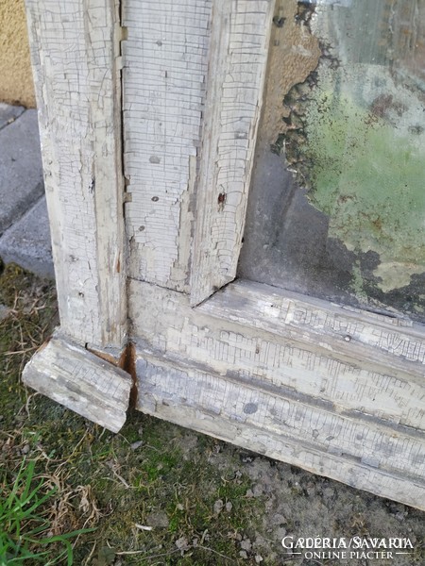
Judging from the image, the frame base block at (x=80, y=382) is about 85 mm long.
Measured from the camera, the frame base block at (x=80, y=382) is 688 mm away.
